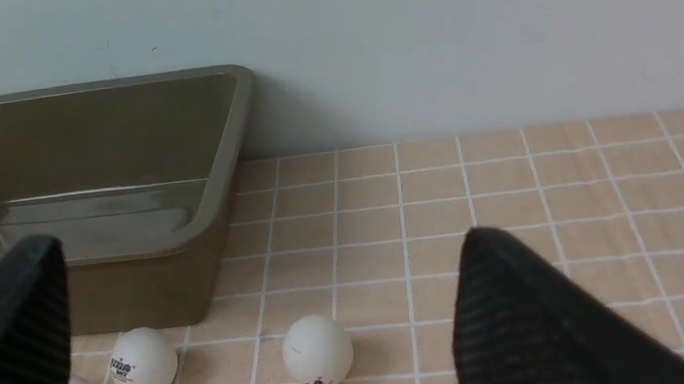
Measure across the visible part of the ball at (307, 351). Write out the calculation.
Real size ≈ 3.9 cm
Edges: (283, 351), (353, 351)
Size in pixels = 353 - 283 = 70 px
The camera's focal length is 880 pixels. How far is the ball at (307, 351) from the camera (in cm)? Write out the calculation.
Depth = focal length × real size / size in pixels = 880 × 3.9 / 70 = 49.0 cm
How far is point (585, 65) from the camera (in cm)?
65.7
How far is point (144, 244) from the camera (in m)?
0.515
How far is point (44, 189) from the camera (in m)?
0.756
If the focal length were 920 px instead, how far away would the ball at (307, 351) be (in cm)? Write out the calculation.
Depth = focal length × real size / size in pixels = 920 × 3.9 / 70 = 51.3 cm
